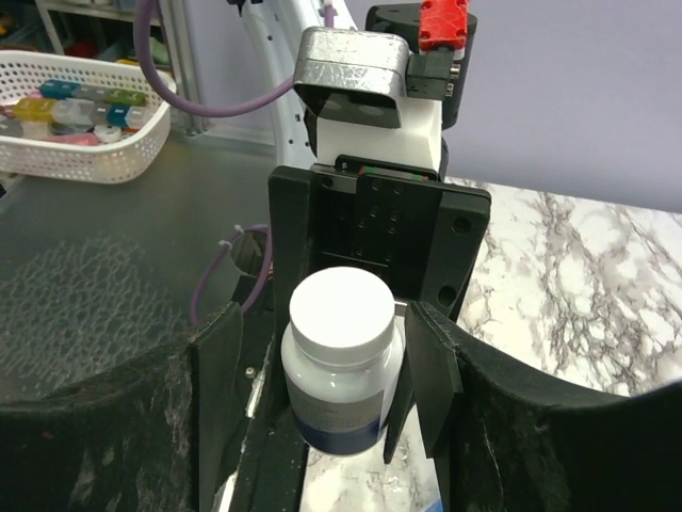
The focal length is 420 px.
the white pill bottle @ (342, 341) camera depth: 5.6 in
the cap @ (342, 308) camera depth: 6.0 in
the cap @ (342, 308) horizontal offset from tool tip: 0.3 in right
